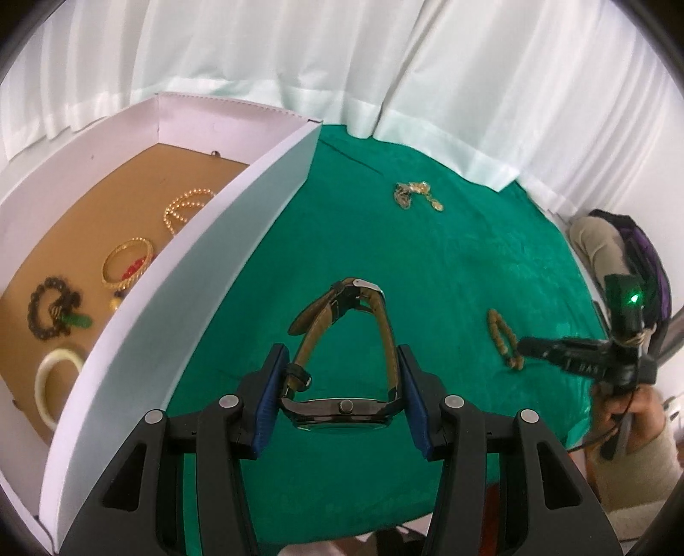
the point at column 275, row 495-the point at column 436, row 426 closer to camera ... The point at column 436, row 426
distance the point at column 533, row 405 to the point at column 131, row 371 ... 38.2 cm
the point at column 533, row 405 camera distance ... 23.7 cm
